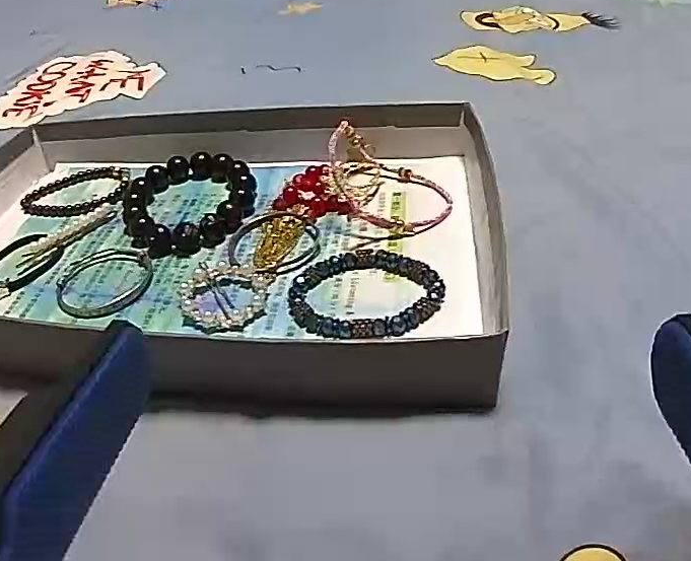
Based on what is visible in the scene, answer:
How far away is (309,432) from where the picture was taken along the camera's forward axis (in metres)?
0.212

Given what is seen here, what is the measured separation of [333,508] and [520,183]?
21.4cm

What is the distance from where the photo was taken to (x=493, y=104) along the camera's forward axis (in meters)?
0.408

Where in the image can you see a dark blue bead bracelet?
(366, 293)

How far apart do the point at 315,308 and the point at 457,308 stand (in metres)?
0.059

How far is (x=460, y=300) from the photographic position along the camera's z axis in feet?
0.839

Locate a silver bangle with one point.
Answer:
(102, 282)

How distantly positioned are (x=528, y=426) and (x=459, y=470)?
28 mm

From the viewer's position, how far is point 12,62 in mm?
552

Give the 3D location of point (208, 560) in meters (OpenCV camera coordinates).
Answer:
(-0.044, 0.090, 0.181)

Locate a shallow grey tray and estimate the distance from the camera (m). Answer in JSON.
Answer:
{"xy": [240, 361], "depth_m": 0.208}

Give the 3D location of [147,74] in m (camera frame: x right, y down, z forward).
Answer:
(-0.175, -0.172, 0.502)

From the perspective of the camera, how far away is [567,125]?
38.1 cm

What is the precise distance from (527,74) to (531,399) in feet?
1.043

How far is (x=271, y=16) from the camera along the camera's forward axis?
23.86 inches

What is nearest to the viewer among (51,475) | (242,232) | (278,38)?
(51,475)

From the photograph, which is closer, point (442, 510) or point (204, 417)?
point (442, 510)

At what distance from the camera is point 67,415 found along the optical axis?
0.086m

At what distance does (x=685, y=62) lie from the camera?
450mm

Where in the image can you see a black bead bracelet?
(191, 202)

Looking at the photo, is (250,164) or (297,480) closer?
(297,480)
